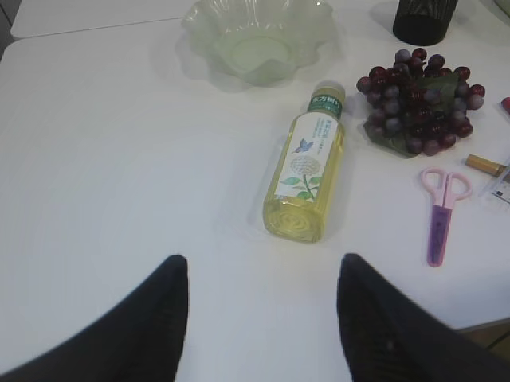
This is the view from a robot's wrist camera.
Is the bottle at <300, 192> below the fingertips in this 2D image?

no

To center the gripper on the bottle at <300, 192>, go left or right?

right

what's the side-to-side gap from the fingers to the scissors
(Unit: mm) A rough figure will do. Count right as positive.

198

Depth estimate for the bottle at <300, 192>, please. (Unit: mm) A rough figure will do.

358

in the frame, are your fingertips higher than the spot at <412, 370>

yes

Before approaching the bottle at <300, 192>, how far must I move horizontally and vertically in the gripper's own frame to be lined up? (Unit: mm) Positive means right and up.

[37, -69]

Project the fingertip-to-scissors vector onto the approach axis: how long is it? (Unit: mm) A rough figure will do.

285

